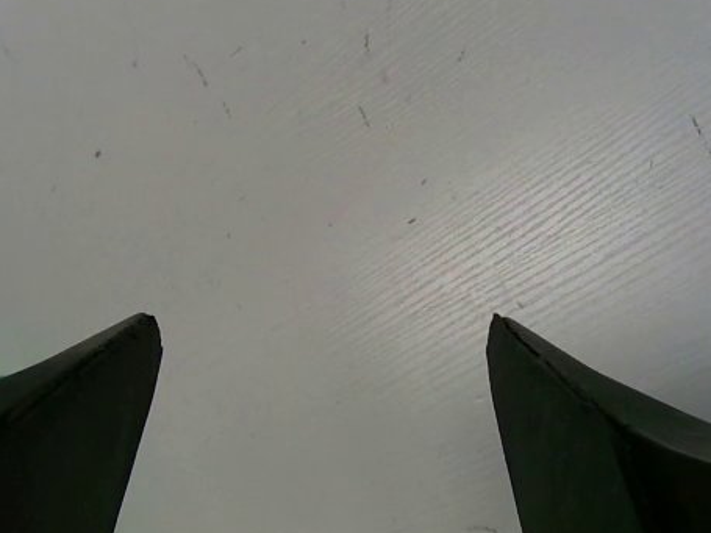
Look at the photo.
Query: Is it the case that the spot at (235,216) lies farther from the camera than the spot at (78,214)? Yes or no?
Result: No.
Query: How big is the depth gap between the spot at (10,83) and the spot at (188,389)?
Result: 0.116 m, approximately.
Query: Need depth of the spot at (346,158) from the camera.
Result: It's 0.354 m away.
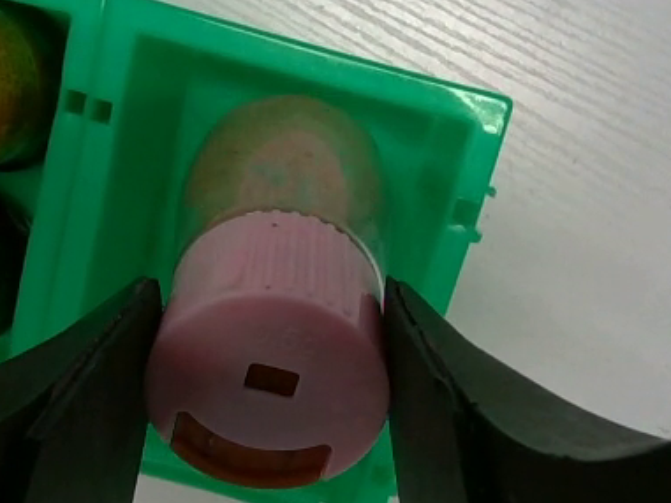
Query: Is it the case that the spot at (520,241) lies farther from the camera than the spot at (546,412)? Yes or no?
Result: Yes.
Query: How big is the depth gap between the spot at (95,331) and the spot at (62,459)?
Result: 0.023 m, approximately.
Query: Need depth of the spot at (645,375) from the camera.
Result: It's 0.298 m away.
